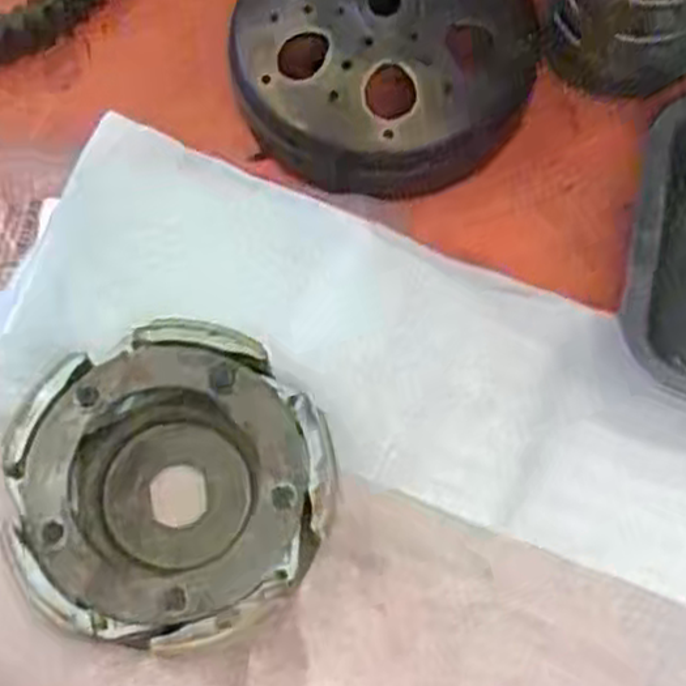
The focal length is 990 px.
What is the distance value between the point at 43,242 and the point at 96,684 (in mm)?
213

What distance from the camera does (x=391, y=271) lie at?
18.74 inches

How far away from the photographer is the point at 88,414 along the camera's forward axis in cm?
43.9

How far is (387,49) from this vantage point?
0.494 metres

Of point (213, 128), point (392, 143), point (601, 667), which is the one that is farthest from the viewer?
point (213, 128)

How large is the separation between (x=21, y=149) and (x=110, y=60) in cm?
7.0

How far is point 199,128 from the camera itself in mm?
548

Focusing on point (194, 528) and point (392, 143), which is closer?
point (194, 528)

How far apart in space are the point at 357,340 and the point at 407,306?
29 mm

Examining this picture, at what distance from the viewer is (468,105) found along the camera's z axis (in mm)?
491

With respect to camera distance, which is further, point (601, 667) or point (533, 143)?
point (533, 143)

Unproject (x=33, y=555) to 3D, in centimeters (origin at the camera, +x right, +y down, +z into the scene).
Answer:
(-12.9, 8.9, 40.7)

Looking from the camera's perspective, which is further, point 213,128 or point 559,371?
point 213,128

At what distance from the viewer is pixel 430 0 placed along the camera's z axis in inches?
19.52

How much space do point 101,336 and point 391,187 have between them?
0.538 ft

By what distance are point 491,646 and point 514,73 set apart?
0.281 metres

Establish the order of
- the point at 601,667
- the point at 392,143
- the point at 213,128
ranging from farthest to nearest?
the point at 213,128, the point at 392,143, the point at 601,667

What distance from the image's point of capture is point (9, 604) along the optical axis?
428 mm

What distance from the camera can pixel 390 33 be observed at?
495mm

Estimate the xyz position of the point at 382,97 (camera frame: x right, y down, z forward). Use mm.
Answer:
(19, -120, 486)

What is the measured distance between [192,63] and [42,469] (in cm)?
23.3

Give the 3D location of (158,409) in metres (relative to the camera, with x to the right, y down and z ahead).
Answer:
(-0.084, 0.030, 0.448)

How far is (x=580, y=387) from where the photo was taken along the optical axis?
1.484 feet
